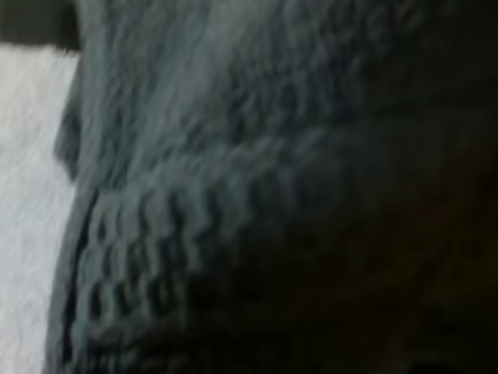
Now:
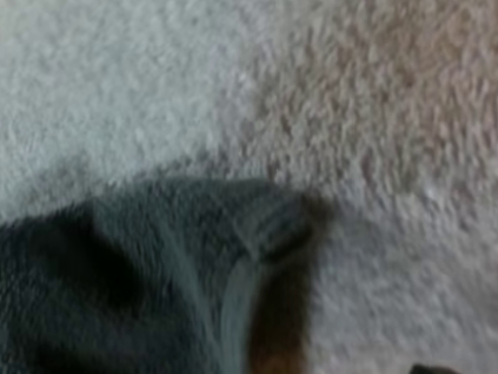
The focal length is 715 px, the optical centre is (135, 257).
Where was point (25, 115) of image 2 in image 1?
out of view
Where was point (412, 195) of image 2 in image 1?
out of view
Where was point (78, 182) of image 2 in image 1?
out of view
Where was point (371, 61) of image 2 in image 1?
out of view
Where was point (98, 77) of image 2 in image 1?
out of view
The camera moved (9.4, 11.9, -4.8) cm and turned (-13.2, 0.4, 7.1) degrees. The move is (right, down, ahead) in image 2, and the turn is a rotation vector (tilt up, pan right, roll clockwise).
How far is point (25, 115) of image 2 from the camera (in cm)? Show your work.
Same point in image 1: out of view, so can't triangulate
Estimated depth ≈ 24.2 cm
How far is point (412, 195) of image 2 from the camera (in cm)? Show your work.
Same point in image 1: out of view, so can't triangulate
Estimated depth ≈ 15.7 cm
